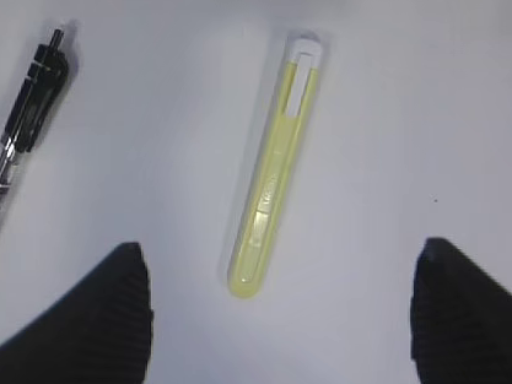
[request] how far in front of the tool tip is the yellow knife at column 275, row 179, along the approach
Measure in cm. Tell me briefly.
[reply] 14.9 centimeters in the pointing direction.
